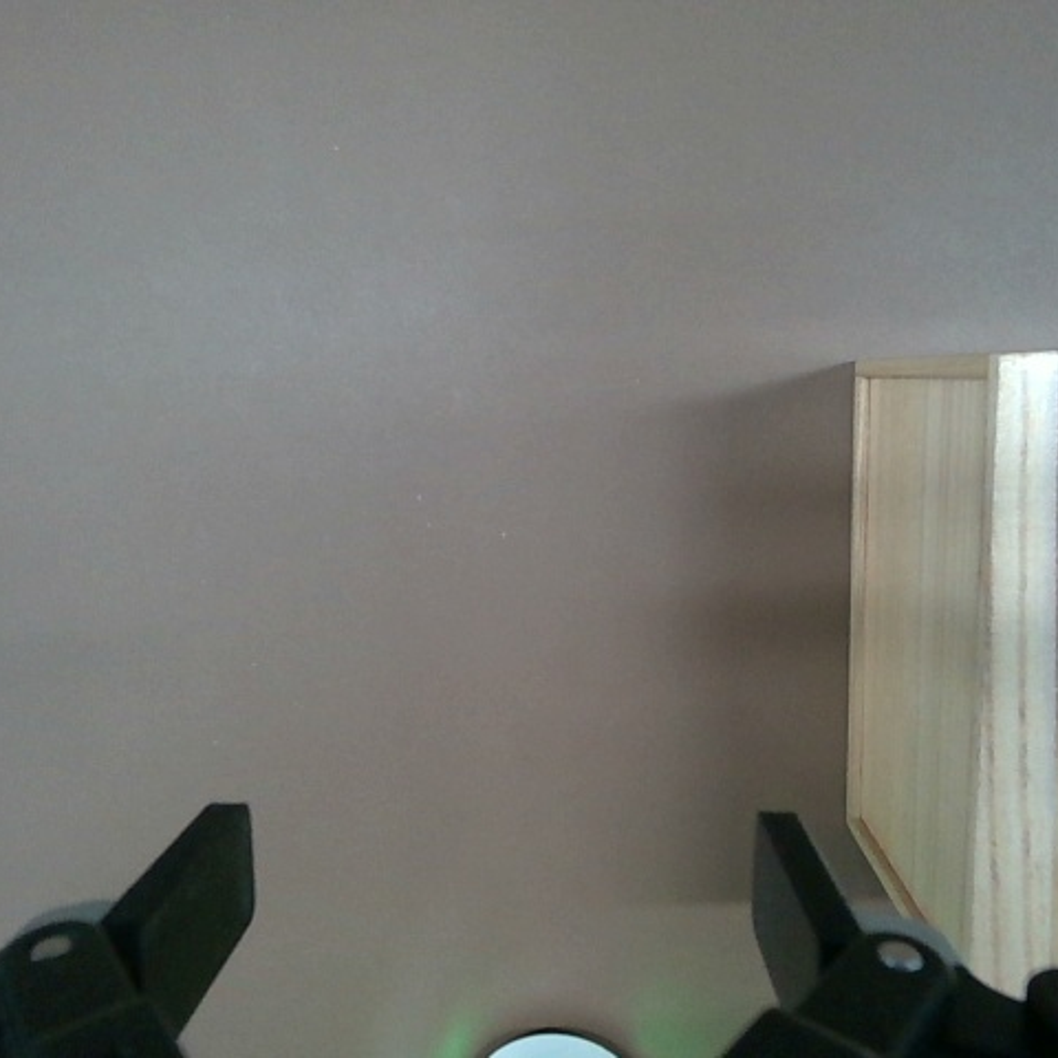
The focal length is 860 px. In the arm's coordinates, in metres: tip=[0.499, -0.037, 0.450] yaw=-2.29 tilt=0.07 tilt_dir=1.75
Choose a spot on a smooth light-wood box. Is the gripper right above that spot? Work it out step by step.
Smooth light-wood box: at (1052, 611)
Going straight down, the gripper lands at: (571, 535)
Error right in the picture ≈ 0.231 m
Error up in the picture ≈ -0.009 m
Picture right, in the arm's axes = (cos(yaw), sin(yaw)) = (cos(-2.29), sin(-2.29)) = (-0.659, -0.752)
Picture up, in the arm's axes = (-sin(yaw), cos(yaw)) = (0.752, -0.659)
Move = error right × picture right + error up × picture up = 0.231 × (-0.659, -0.752) + (-0.009) × (0.752, -0.659) = (-0.159, -0.168) m
New position = tip + move = (0.499, -0.037) + (-0.159, -0.168) = (0.340, -0.205) m
Distance to move = √((-0.159)² + (-0.168)²) = 0.231 m
Lined up (within 0.02 m)? 0.231 ≥ 0.02, so no
